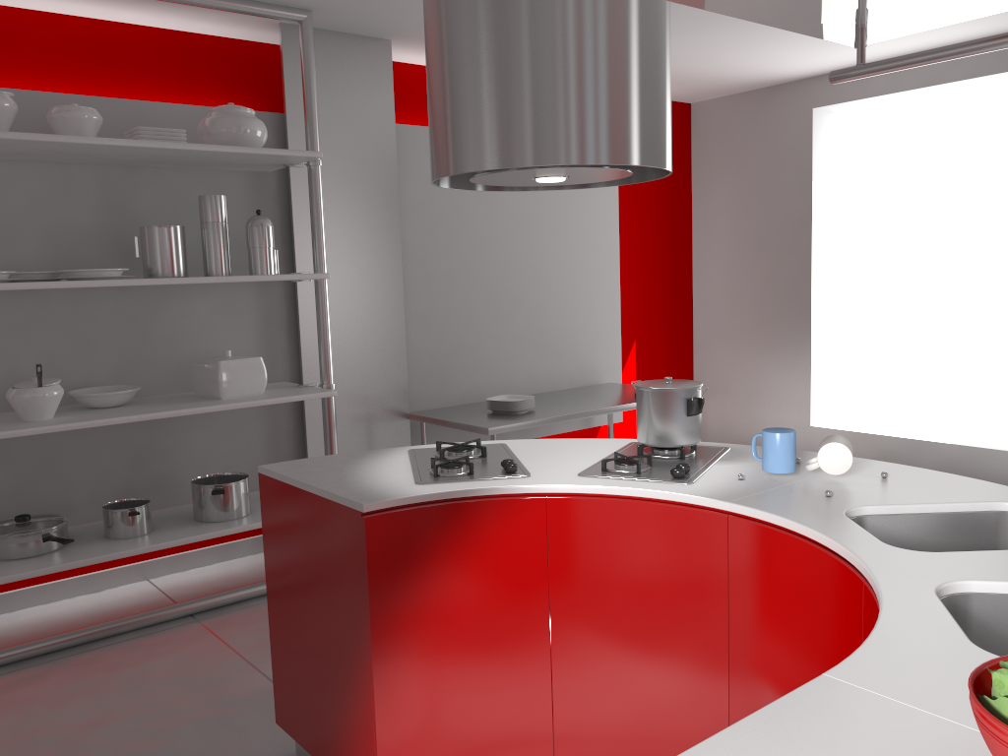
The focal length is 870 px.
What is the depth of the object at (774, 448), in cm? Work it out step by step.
Opposite edges: (774, 427), (774, 473)
Actual size ≈ 11.3 cm
Apparent size = 473 - 427 = 46 px
Distance = focal length · actual size / apparent size = 870 · 11.3 / 46 = 213.7 cm
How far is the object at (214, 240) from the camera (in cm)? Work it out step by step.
Opposite edges: (212, 194), (217, 276)
Actual size ≈ 33.7 cm
Apparent size = √((217 - 212)² + (276 - 194)²) = 82 px
Distance = focal length · actual size / apparent size = 870 · 33.7 / 82 = 357.5 cm
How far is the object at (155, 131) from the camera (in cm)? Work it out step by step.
Opposite edges: (125, 132), (186, 131)
Actual size ≈ 24.6 cm
Apparent size = √((186 - 125)² + (132 - 131)²) = 61 px
Distance = focal length · actual size / apparent size = 870 · 24.6 / 61 = 350.9 cm
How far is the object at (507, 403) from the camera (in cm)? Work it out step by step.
Opposite edges: (486, 402), (534, 402)
Actual size ≈ 25.2 cm
Apparent size = 534 - 486 = 48 px
Distance = focal length · actual size / apparent size = 870 · 25.2 / 48 = 456.8 cm
